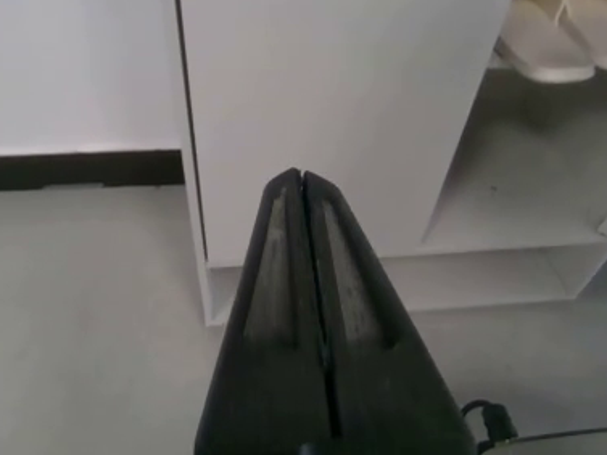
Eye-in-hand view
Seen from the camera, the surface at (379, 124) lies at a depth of 0.427 meters.
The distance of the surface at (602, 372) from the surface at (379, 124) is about 0.410 meters.
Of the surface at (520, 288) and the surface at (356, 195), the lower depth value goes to the surface at (356, 195).
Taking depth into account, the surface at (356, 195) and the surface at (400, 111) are 0.092 meters apart.
